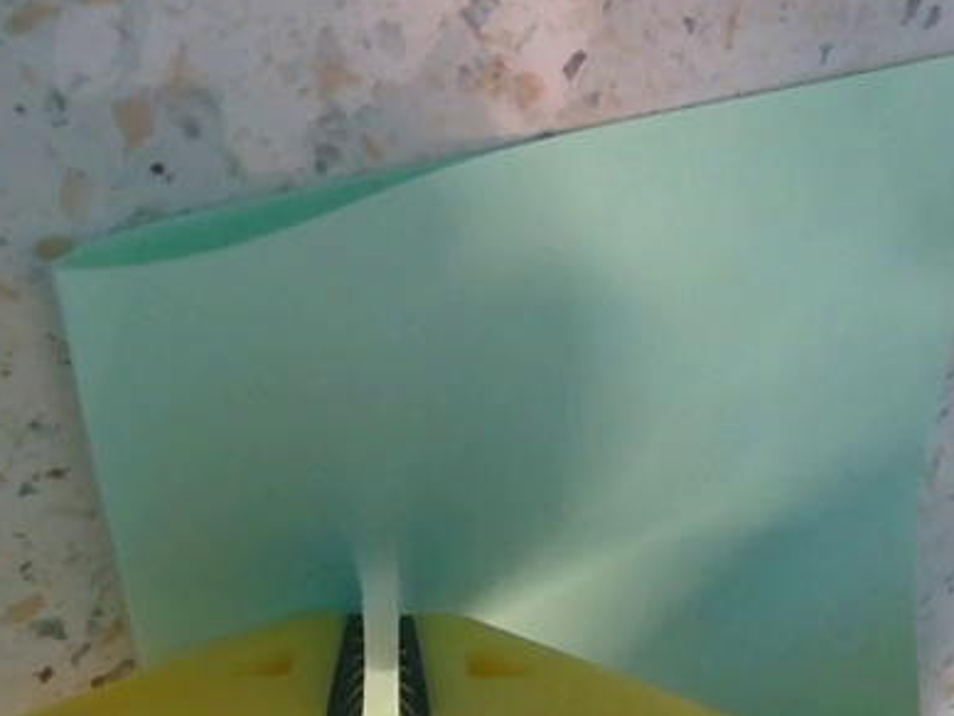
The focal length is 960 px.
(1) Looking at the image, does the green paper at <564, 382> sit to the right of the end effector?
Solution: Yes.
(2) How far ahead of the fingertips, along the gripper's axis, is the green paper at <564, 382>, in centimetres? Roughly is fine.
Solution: 1
